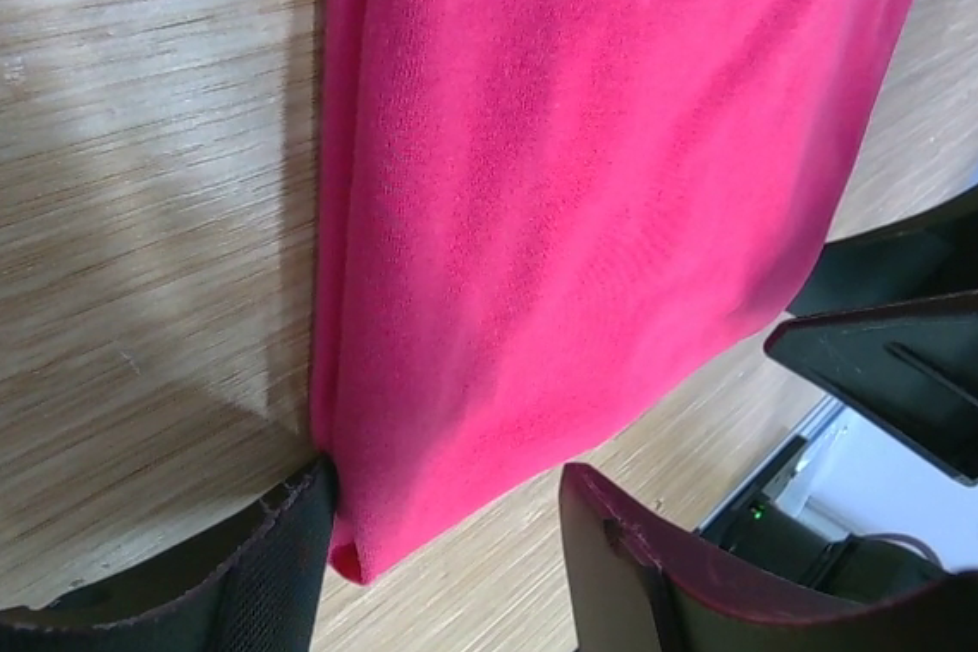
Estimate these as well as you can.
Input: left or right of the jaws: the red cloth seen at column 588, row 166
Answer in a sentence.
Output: I'm going with right.
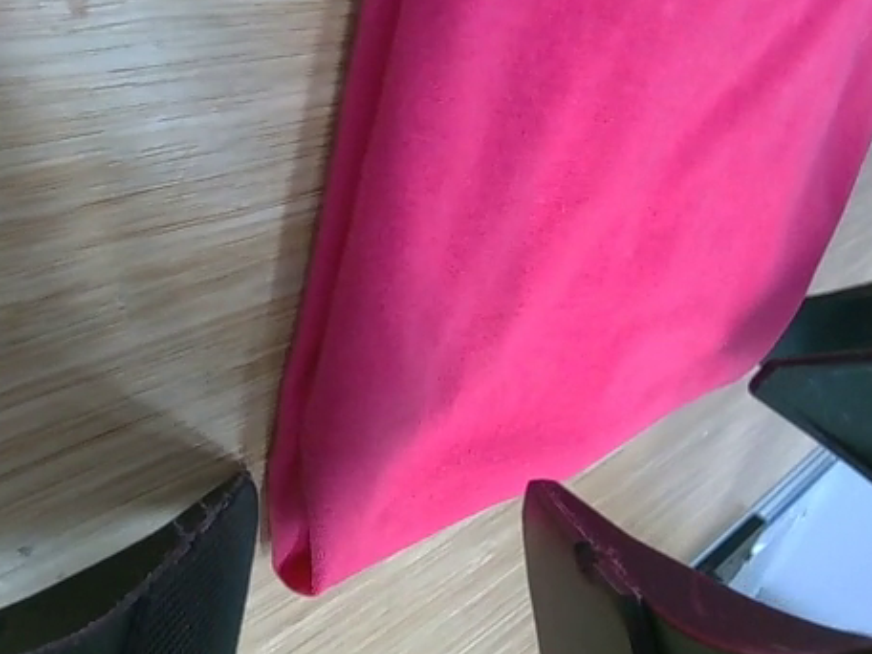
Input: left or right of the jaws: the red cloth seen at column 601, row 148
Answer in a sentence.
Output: I'm going with right.
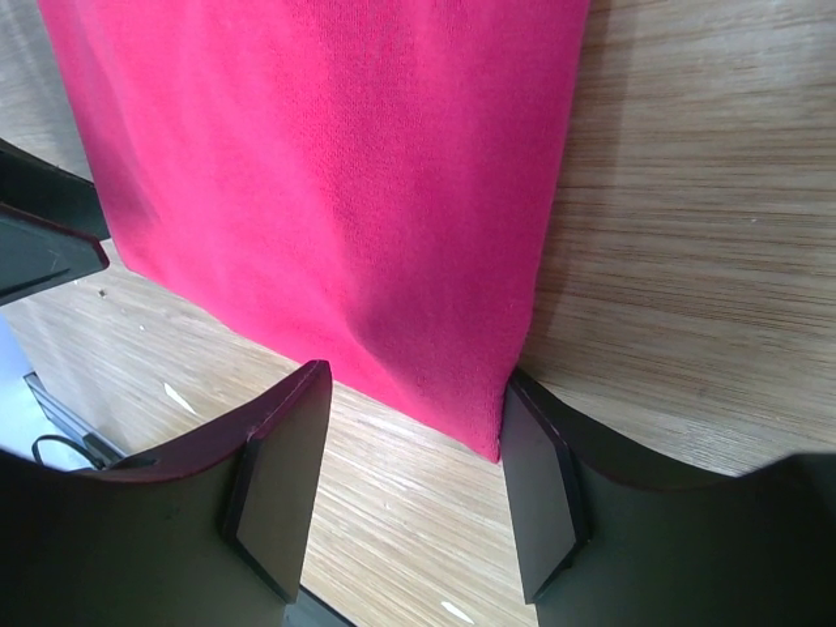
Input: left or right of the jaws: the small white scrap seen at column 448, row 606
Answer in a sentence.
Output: I'm going with right.
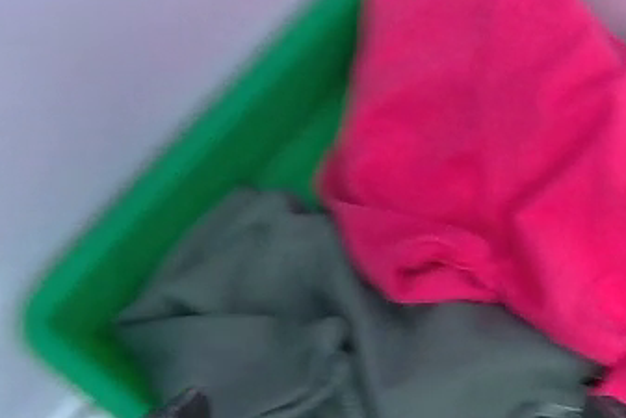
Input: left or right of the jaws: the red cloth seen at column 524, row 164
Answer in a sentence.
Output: I'm going with right.
